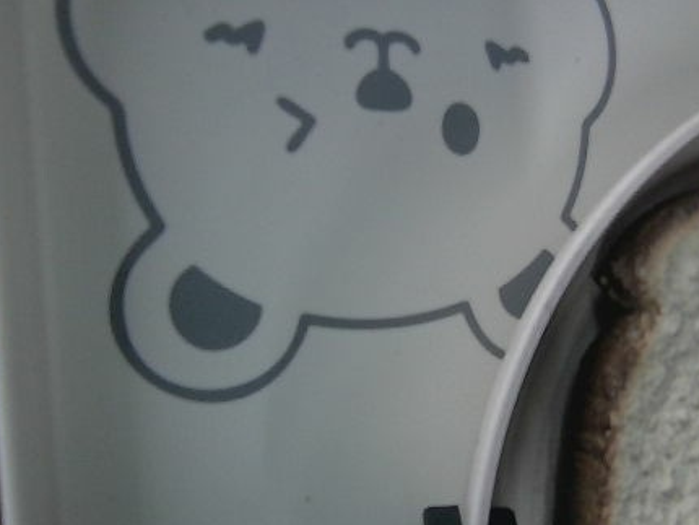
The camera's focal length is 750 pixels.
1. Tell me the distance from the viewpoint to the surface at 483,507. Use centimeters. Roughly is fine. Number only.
15
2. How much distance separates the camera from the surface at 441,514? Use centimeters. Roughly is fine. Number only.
15
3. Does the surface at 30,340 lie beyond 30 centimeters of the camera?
No
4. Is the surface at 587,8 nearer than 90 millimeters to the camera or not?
No
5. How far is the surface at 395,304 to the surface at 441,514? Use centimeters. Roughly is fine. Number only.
5
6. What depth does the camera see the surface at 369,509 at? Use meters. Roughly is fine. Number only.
0.17
